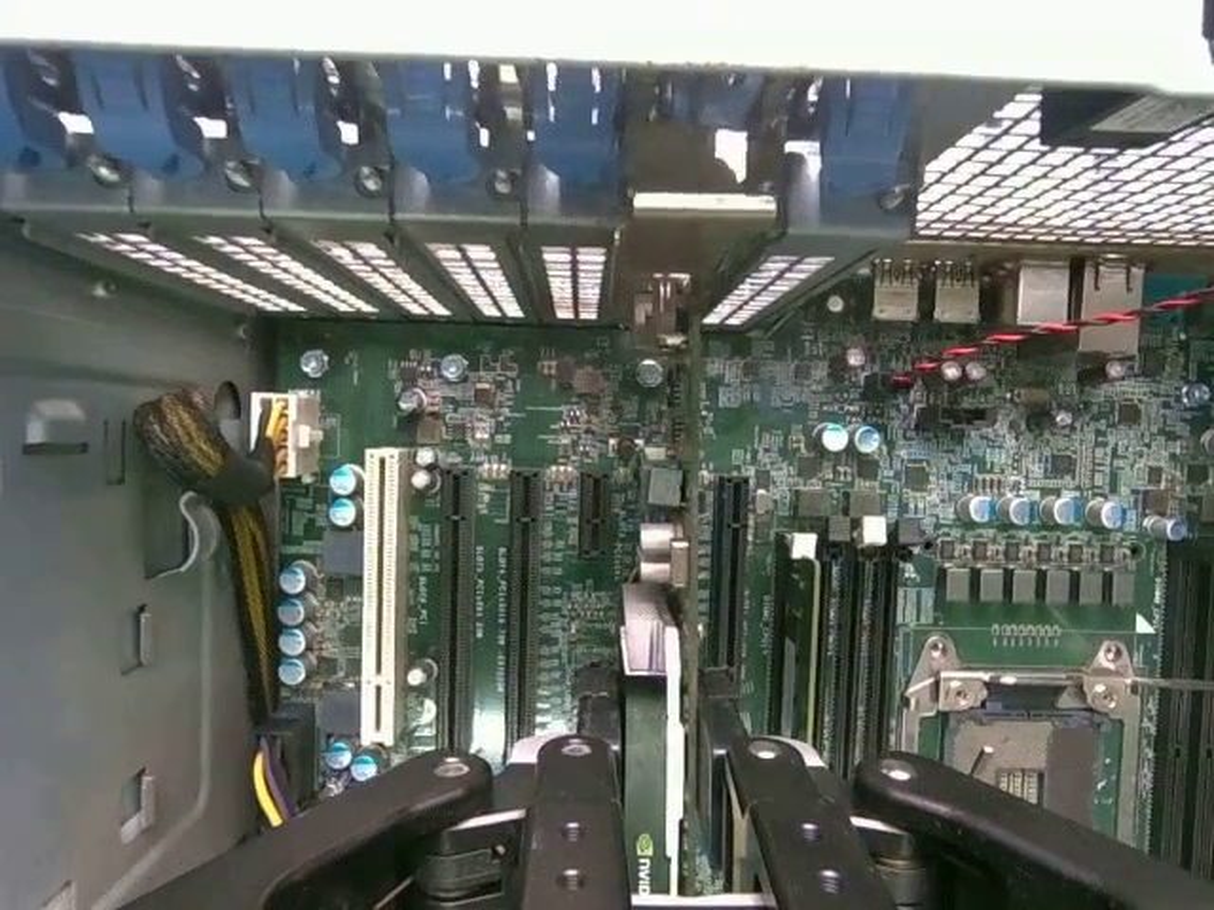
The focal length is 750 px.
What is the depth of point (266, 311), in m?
0.210
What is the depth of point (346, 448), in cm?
22.2
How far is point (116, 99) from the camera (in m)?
0.100
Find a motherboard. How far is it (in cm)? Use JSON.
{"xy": [934, 522], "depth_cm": 22.9}
